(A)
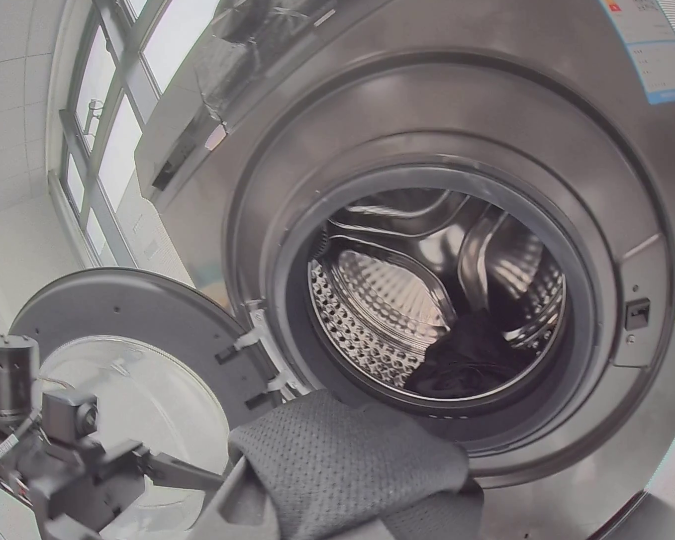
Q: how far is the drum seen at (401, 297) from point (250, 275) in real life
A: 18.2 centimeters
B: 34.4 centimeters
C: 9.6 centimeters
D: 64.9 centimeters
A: B
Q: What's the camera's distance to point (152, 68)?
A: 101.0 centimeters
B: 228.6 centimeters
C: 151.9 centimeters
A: A
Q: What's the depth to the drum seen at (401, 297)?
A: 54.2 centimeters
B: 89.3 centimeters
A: A
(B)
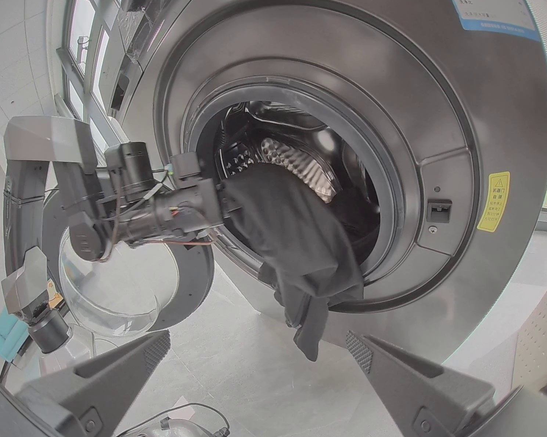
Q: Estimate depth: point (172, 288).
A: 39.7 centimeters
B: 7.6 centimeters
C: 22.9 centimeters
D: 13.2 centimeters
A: A
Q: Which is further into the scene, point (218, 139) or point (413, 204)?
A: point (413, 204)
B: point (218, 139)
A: B
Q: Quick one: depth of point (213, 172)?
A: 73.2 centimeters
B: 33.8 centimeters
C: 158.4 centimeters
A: B
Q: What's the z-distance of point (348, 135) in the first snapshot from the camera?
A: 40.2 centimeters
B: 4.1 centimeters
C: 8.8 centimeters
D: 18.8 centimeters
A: D
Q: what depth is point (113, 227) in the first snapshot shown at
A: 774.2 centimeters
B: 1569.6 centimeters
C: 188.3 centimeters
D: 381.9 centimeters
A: C
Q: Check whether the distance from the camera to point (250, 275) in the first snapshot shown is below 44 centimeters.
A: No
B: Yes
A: B
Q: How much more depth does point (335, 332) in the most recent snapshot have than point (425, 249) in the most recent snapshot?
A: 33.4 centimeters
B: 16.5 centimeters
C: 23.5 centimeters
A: C
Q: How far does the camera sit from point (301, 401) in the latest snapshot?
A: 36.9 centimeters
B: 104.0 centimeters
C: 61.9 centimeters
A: A
